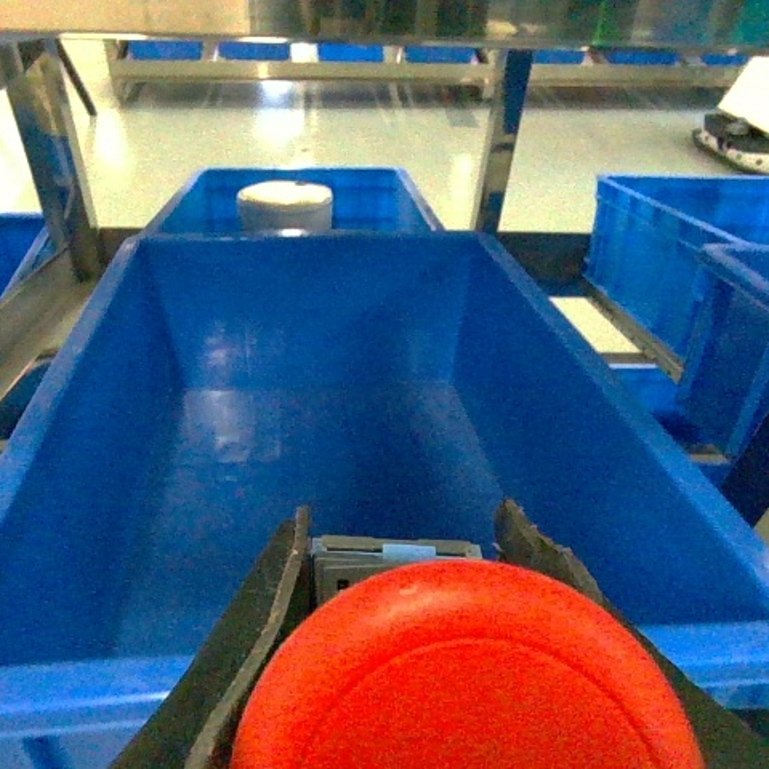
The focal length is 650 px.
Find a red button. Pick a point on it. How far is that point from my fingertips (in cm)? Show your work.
Where the fingertips would meet: pixel (396, 544), depth ~ 10.0 cm
Red button: pixel (468, 681), depth ~ 5.7 cm
Ahead = object depth - fingertip depth = 5.7 - 10.0 = -4.3 cm
Right of the fingertips ~ 0.3 cm
Down from the fingertips ~ 0.3 cm
Straight-line distance = sqrt(ahead**2 + right**2 + down**2) = sqrt((-4.3)**2 + 0.3**2 + 0.3**2) = 4.3 cm
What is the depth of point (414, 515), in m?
0.550
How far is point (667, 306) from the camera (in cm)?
83.4
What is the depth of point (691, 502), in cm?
31.1
